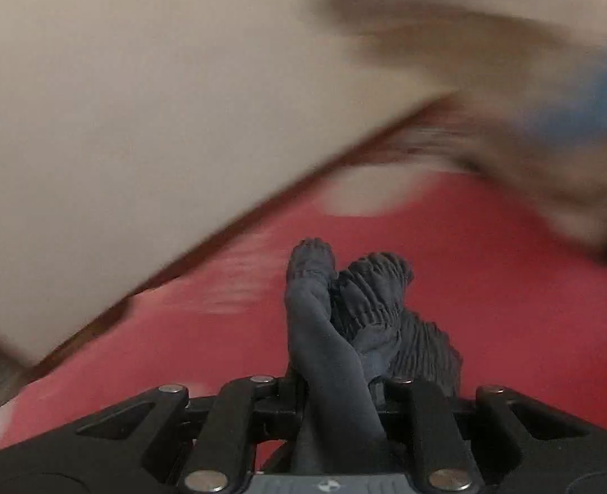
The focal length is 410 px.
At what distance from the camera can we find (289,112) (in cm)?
107.4

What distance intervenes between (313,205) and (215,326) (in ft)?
0.49

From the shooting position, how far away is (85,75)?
834 millimetres

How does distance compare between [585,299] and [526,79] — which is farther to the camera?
[585,299]

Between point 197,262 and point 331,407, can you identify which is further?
point 197,262

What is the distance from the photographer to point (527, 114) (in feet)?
0.56

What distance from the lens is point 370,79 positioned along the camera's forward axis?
107.9 cm

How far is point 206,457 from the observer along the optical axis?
61 millimetres

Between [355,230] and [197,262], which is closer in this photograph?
[355,230]

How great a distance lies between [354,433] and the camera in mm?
84

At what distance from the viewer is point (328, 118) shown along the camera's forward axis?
111.7 cm

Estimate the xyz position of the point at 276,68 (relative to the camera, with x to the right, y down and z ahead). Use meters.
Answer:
(-0.072, -0.449, 0.989)

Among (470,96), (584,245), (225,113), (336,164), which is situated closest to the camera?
(470,96)

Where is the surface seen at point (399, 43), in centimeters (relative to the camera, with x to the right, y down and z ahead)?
(5.3, -11.7, 21.4)

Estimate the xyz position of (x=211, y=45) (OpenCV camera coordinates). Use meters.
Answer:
(-0.223, -0.479, 0.899)

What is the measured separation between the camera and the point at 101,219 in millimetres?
1091

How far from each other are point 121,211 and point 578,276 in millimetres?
1115

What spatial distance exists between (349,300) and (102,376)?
367mm

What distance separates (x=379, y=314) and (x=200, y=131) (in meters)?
1.01

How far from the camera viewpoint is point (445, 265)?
287 mm

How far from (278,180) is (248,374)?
941mm

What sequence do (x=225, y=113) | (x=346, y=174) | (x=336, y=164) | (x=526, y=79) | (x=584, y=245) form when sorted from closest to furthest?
(x=526, y=79), (x=584, y=245), (x=346, y=174), (x=225, y=113), (x=336, y=164)

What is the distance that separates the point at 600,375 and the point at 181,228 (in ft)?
3.76
